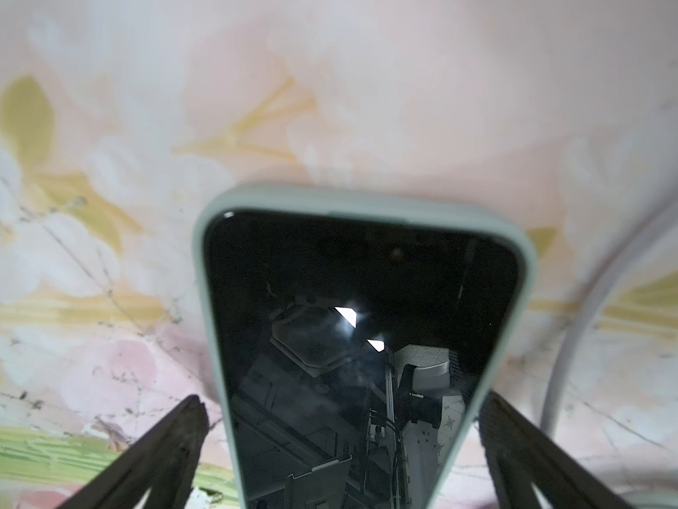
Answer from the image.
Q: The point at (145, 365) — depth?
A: 98 millimeters.
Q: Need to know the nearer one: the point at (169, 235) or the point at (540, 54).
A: The point at (540, 54).
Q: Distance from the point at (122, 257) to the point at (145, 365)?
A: 40 millimeters.
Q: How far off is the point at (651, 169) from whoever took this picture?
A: 59 millimeters.
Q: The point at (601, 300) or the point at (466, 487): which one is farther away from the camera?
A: The point at (466, 487).
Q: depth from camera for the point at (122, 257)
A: 78 millimeters.
